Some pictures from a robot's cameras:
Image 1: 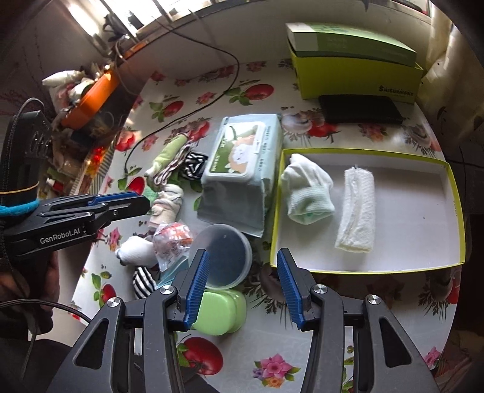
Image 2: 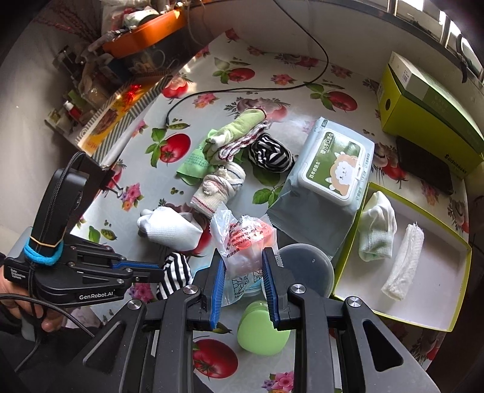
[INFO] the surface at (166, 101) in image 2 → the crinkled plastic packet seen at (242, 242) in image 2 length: 40.7 cm.
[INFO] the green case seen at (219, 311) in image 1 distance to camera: 16.4 cm.
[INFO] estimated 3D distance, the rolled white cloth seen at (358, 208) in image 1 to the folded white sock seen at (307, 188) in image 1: 6.7 cm.
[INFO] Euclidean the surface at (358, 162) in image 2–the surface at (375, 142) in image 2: 14.4 cm.
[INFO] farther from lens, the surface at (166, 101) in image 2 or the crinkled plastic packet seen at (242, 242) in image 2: The surface at (166, 101) in image 2.
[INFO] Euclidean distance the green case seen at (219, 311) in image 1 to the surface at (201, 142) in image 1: 29.9 cm.
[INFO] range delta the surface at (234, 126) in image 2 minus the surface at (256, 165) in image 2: -3.9 cm.
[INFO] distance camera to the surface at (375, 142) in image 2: 25.8 cm.
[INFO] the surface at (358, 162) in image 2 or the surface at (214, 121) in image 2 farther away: The surface at (214, 121) in image 2.
